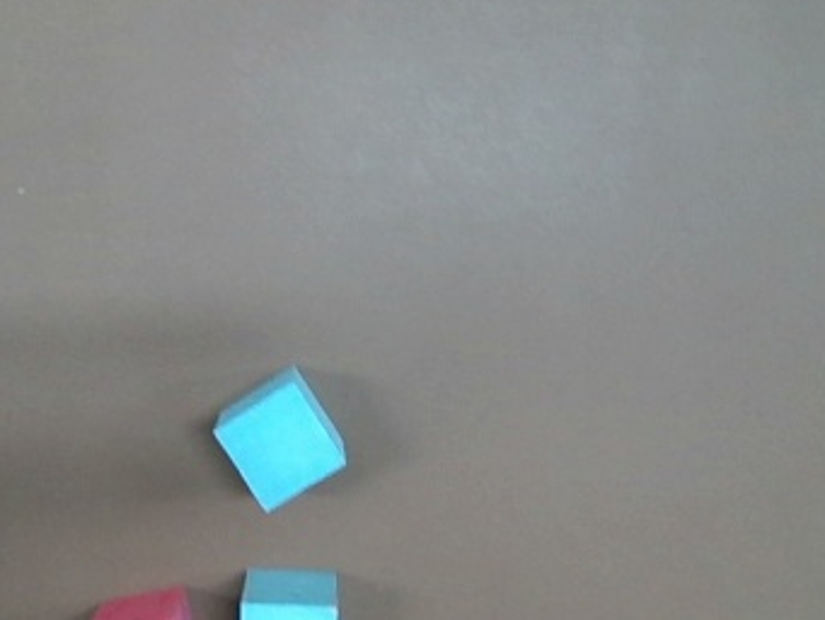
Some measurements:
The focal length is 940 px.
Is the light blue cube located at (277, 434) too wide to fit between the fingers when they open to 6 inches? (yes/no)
No

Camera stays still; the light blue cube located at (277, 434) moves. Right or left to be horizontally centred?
Right

